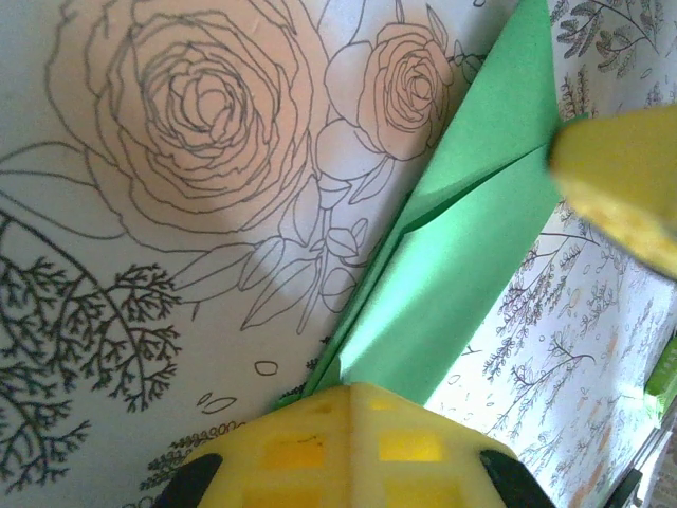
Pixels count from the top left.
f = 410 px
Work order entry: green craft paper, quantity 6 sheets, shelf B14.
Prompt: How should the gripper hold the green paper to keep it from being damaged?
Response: Gently, with a light squeeze

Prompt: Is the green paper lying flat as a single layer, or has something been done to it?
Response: The green paper is folded over into layers.

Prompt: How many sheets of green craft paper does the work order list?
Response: 6 sheets

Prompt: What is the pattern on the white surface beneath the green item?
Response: Line-drawn flowers, leaves and branches

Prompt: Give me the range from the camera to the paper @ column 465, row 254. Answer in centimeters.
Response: 10.6

